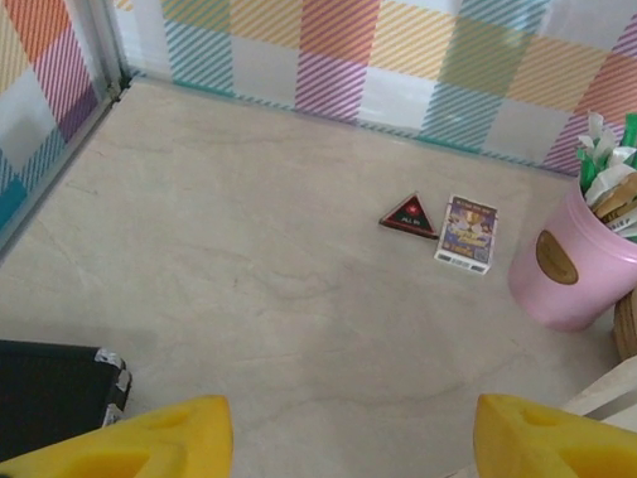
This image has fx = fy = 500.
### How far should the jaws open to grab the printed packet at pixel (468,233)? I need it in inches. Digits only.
2.3

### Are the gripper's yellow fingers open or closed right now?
The gripper is open, with a wide gap between its fingers.

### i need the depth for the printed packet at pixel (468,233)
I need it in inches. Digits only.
21.9

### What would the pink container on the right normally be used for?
It is normally used for holding and storing small items.

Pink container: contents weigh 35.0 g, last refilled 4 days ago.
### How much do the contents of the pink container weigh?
35.0 g

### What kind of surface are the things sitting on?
A pale, marble-look surface

